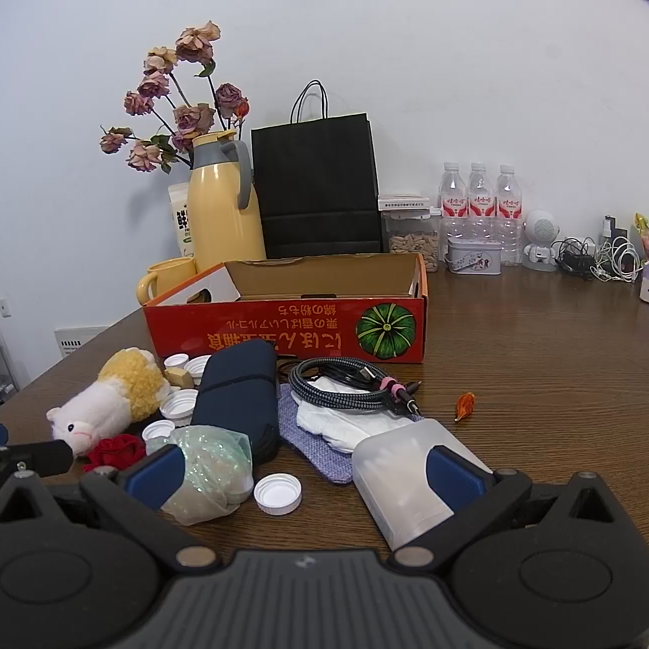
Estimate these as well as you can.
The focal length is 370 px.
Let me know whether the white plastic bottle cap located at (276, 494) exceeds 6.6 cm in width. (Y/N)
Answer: N.
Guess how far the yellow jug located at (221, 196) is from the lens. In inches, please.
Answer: The depth is 23.6 in.
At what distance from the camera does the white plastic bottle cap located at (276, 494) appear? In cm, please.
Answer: Looks like 22.2 cm.
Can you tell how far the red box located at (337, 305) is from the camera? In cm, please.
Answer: I'd say 35.4 cm.
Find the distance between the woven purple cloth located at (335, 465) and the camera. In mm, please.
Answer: It's 234 mm away.
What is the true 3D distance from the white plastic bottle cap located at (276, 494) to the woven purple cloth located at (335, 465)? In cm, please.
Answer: About 4.2 cm apart.
